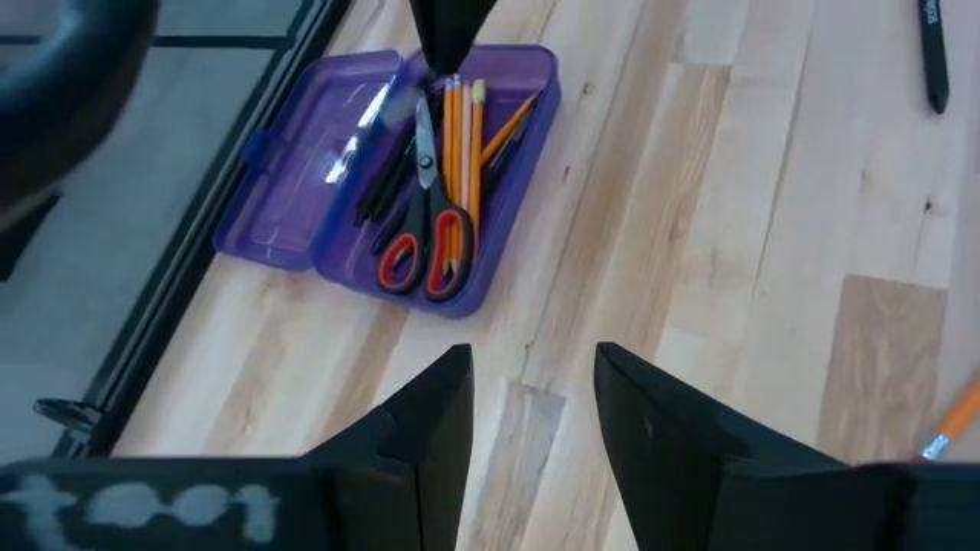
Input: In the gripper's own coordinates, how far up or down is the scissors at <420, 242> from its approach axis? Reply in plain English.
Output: The gripper's vertical error to the scissors at <420, 242>, expressed in its own frame, is 0.040 m down.
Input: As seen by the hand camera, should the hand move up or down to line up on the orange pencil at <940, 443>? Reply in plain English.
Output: Camera frame says down.
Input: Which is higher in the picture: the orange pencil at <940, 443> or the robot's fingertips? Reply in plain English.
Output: In the picture, the robot's fingertips appear higher than the orange pencil at <940, 443>.
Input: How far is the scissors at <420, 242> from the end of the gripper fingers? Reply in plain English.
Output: approx 0.257 m
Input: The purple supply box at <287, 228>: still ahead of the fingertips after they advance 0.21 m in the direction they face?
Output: Yes.
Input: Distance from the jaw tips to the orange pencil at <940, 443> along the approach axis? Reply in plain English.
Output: 0.098 m ahead.
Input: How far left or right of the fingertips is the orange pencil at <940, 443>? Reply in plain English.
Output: 0.203 m right to line up with the orange pencil at <940, 443>.
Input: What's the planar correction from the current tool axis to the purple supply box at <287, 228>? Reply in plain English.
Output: In the gripper's frame, pointing the fingers straight at the purple supply box at <287, 228> calls for a shift of 0.194 m left and 0.051 m down.
